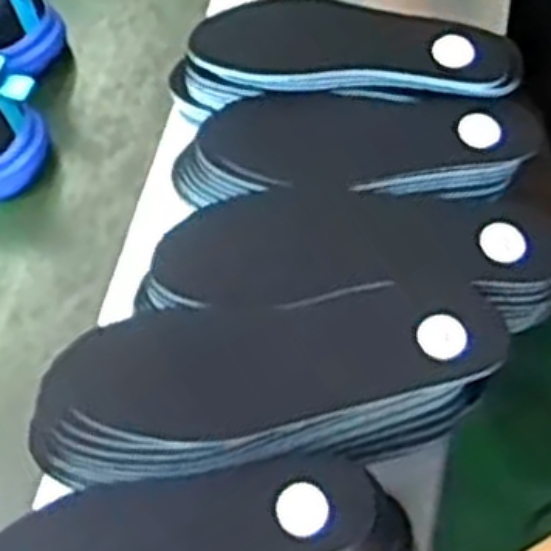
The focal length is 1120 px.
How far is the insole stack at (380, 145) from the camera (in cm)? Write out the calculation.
Edges: (176, 158), (544, 145)
Actual span: about 25.7 cm
Apparent span = sqrt((544 - 176)^2 + (158 - 145)^2) = 368 px
Distance = focal length * actual span / apparent span = 1120 * 25.7 / 368 = 78.2 cm
